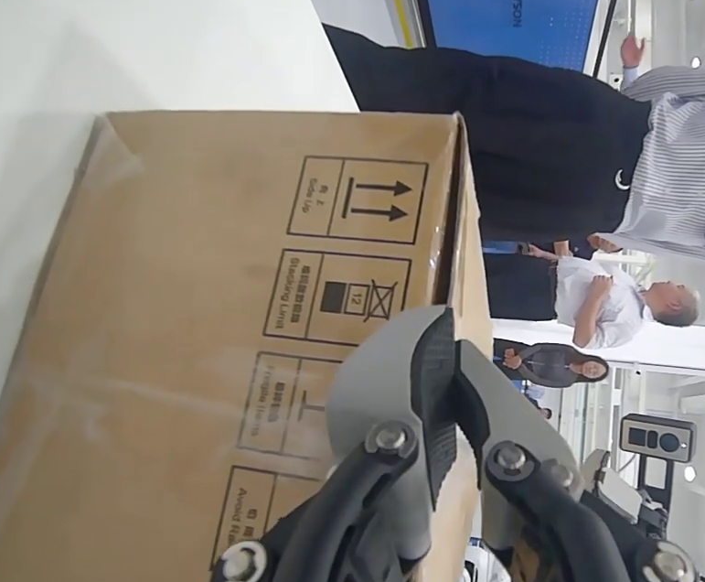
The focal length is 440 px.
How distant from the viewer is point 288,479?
0.135 meters

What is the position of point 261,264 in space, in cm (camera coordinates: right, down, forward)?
(-3.1, -0.9, 16.7)

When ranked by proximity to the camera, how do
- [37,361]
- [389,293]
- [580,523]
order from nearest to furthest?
[580,523] → [389,293] → [37,361]

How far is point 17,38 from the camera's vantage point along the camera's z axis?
18.9 cm

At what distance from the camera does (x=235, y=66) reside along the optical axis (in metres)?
0.306

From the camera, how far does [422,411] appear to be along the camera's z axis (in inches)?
3.96

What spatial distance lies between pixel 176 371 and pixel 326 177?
0.285ft

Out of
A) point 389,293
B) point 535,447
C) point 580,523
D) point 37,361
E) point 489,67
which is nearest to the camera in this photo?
point 580,523

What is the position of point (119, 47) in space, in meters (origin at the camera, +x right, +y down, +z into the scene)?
(-0.104, -0.109, 0.231)

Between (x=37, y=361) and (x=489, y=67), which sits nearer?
(x=37, y=361)

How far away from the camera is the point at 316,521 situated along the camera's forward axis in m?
0.075

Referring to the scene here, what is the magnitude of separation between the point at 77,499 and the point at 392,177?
0.501 ft

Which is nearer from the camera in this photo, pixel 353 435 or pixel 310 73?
pixel 353 435

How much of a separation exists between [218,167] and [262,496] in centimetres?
12.6

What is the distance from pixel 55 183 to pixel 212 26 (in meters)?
0.141

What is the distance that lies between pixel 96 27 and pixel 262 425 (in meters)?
0.189

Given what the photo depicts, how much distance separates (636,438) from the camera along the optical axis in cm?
35.1

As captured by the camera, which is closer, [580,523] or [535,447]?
[580,523]

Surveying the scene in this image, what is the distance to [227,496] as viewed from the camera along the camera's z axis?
0.139m

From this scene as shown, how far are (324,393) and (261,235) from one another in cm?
6.5

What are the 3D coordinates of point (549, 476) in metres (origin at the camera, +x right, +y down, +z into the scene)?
(0.037, 0.035, 0.075)

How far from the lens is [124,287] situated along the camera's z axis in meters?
0.181

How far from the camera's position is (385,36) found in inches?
89.18
